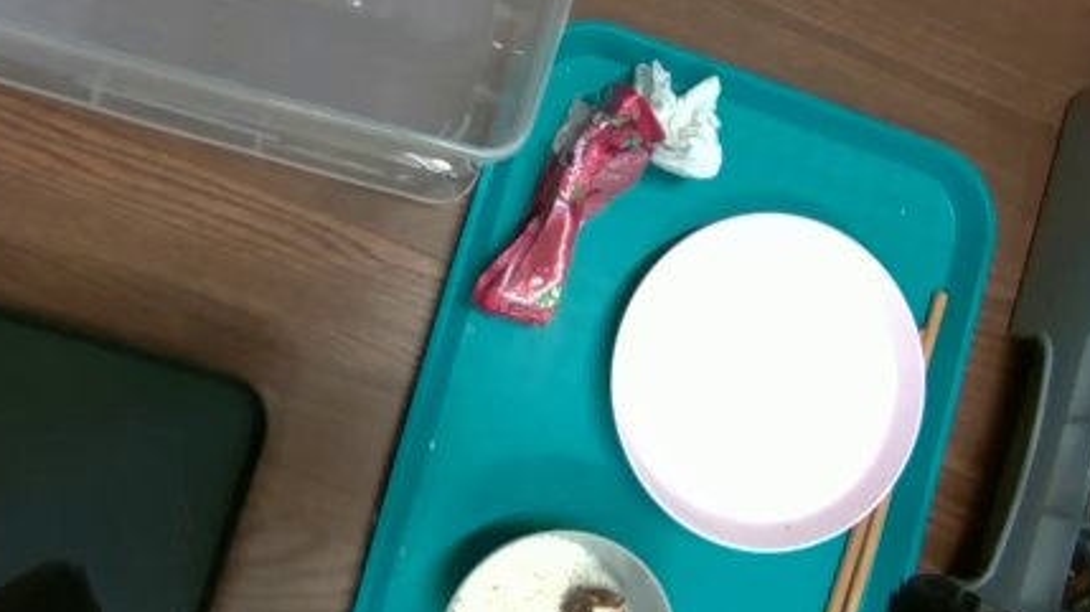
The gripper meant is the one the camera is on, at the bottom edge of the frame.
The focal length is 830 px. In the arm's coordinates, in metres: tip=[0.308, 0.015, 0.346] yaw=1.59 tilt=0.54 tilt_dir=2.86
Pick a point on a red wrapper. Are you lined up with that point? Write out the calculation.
Red wrapper: pixel (598, 168)
Spot straight below the gripper: (374, 413)
Offset right in the picture ~ 0.108 m
Offset up in the picture ~ 0.128 m
Picture right, in the arm's axes = (cos(yaw), sin(yaw)) = (cos(1.59), sin(1.59)) = (-0.019, 1.000)
Picture up, in the arm's axes = (-sin(yaw), cos(yaw)) = (-1.000, -0.019)
Move = offset right * picture right + offset up * picture up = 0.108 * (-0.019, 1.000) + 0.128 * (-1.000, -0.019) = (-0.130, 0.106) m
Target = tip + move = (0.308, 0.015) + (-0.130, 0.106) = (0.178, 0.121) m
Length of the move = sqrt((-0.130)**2 + 0.106**2) = 0.168 m
Lined up (within 0.02 m)? 0.168 >= 0.02, so no
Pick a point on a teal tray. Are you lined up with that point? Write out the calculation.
Teal tray: pixel (511, 465)
Spot straight below the gripper: (374, 413)
Offset right in the picture ~ 0.074 m
Offset up in the picture ~ -0.028 m
Picture right, in the arm's axes = (cos(yaw), sin(yaw)) = (cos(1.59), sin(1.59)) = (-0.019, 1.000)
Picture up, in the arm's axes = (-sin(yaw), cos(yaw)) = (-1.000, -0.019)
Move = offset right * picture right + offset up * picture up = 0.074 * (-0.019, 1.000) + (-0.028) * (-1.000, -0.019) = (0.027, 0.075) m
Target = tip + move = (0.308, 0.015) + (0.027, 0.075) = (0.335, 0.090) m
Length of the move = sqrt(0.027**2 + 0.075**2) = 0.080 m
Lined up (within 0.02 m)? 0.080 >= 0.02, so no
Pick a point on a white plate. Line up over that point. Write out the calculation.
White plate: pixel (766, 364)
Spot straight below the gripper: (374, 413)
Offset right in the picture ~ 0.222 m
Offset up in the picture ~ 0.029 m
Picture right, in the arm's axes = (cos(yaw), sin(yaw)) = (cos(1.59), sin(1.59)) = (-0.019, 1.000)
Picture up, in the arm's axes = (-sin(yaw), cos(yaw)) = (-1.000, -0.019)
Move = offset right * picture right + offset up * picture up = 0.222 * (-0.019, 1.000) + 0.029 * (-1.000, -0.019) = (-0.033, 0.221) m
Target = tip + move = (0.308, 0.015) + (-0.033, 0.221) = (0.275, 0.236) m
Length of the move = sqrt((-0.033)**2 + 0.221**2) = 0.223 m
Lined up before moving (within 0.02 m)? 0.223 >= 0.02, so no
